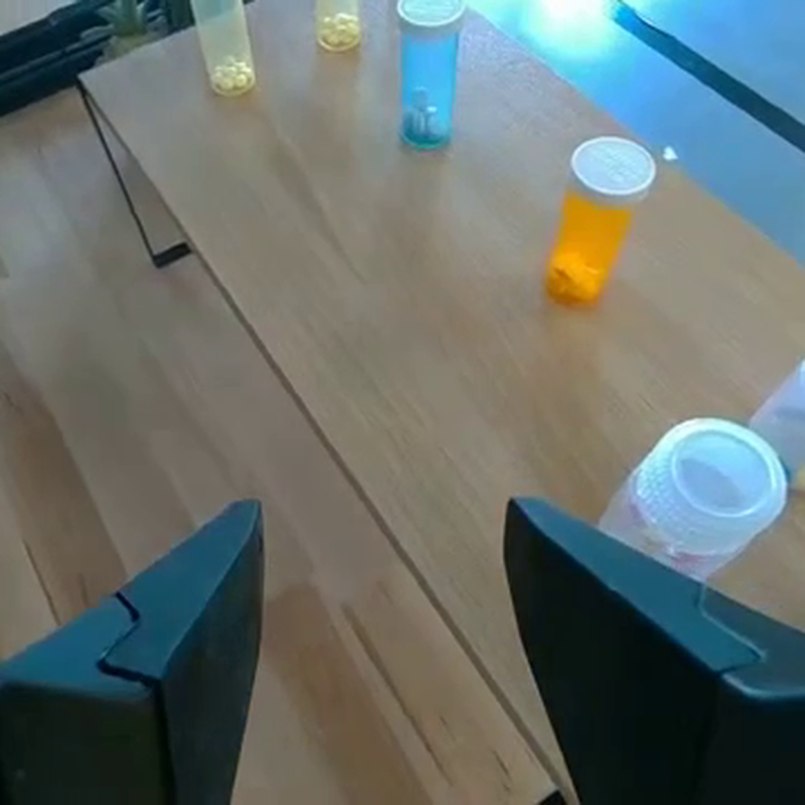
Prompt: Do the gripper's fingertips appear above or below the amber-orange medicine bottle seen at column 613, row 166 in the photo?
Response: below

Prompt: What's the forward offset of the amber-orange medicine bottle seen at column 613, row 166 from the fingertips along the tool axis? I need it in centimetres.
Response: 14.8

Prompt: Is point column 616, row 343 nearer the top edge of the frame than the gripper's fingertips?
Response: yes

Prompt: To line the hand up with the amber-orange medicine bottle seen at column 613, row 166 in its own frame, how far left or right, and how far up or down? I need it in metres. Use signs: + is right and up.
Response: [0.080, 0.045]

